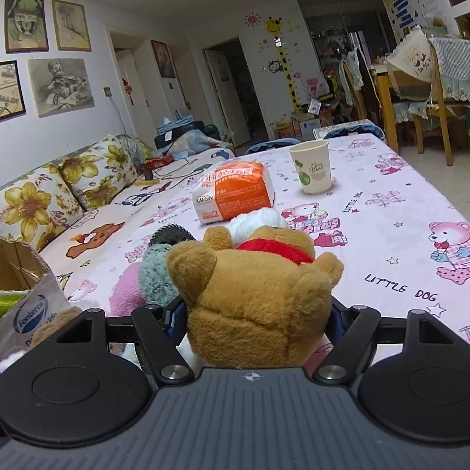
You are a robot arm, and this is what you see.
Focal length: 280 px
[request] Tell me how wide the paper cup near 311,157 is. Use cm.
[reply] 3.9 cm
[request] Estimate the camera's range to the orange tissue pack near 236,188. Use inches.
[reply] 11.5 in
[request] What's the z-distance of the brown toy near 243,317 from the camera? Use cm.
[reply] 9.7 cm
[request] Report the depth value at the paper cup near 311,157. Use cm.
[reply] 29.4 cm
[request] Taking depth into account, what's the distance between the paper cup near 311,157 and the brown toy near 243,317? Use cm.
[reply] 23.8 cm
